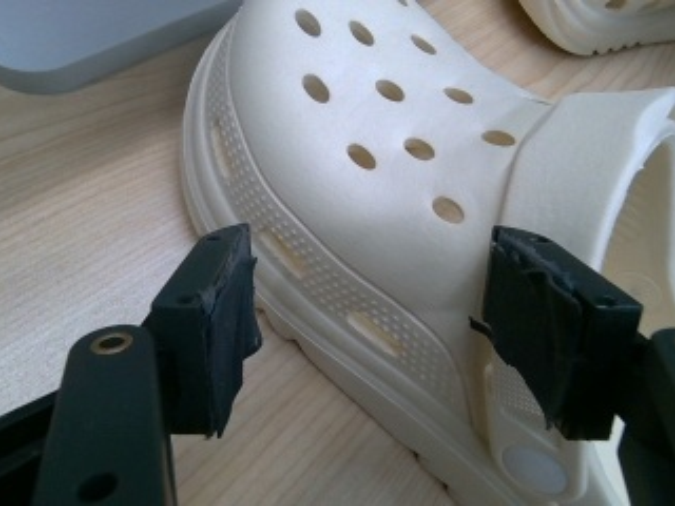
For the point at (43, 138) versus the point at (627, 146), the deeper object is the point at (43, 138).
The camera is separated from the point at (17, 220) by 5.8 inches.
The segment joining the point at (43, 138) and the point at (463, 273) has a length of 6.0 inches.
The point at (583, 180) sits 4.1 inches from the camera.
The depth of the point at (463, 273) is 4.5 inches.
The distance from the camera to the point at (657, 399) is 2.5 inches.
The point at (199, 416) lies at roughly 2.9 inches from the camera.
